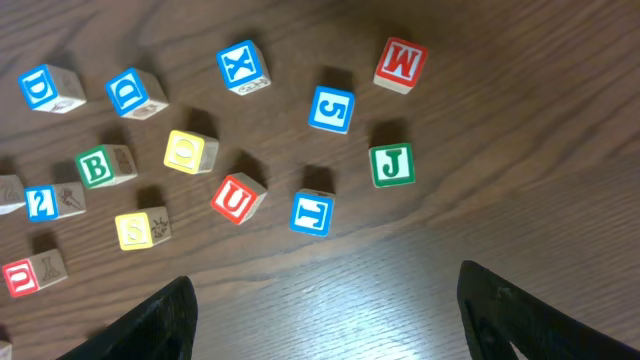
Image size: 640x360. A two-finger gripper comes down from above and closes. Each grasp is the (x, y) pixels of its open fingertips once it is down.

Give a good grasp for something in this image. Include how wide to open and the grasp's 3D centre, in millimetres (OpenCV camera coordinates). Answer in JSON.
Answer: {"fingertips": [[91, 131], [144, 195]], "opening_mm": 76, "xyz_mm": [-181, -13, 293]}

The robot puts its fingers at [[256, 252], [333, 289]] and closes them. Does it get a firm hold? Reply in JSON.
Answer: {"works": false, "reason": "misses"}

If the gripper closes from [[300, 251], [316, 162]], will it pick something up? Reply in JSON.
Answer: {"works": true}

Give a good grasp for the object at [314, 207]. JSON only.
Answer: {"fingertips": [[285, 202], [345, 215]]}

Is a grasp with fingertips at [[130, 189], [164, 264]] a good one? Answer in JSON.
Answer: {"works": true}

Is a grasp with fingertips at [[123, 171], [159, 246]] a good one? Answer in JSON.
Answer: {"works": false, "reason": "blocked"}

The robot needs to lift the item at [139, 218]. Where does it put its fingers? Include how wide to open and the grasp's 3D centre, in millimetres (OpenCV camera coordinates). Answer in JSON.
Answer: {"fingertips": [[147, 199], [154, 249]], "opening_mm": 46, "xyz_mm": [-151, 42, 294]}

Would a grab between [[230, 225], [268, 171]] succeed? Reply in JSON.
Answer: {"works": true}

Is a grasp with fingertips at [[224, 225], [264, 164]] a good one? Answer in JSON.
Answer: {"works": true}

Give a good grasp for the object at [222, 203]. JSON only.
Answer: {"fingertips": [[220, 177], [268, 213]]}

